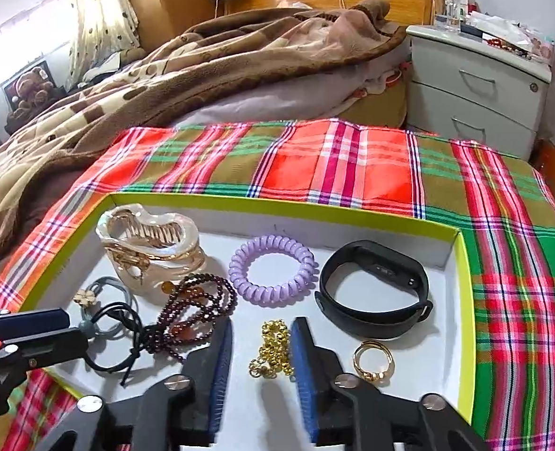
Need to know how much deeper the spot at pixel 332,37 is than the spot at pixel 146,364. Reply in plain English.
53.6 cm.
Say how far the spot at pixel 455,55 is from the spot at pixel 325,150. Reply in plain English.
They're about 61.5 cm apart.
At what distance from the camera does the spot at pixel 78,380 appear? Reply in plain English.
Roughly 13.5 cm.
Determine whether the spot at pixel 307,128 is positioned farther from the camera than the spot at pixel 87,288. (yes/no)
Yes
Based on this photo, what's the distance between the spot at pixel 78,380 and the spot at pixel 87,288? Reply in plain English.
Somewhere around 7.3 cm.
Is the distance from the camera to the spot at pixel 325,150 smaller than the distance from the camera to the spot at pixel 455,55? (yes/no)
Yes
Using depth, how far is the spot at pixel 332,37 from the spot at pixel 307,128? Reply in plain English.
About 58.1 cm.
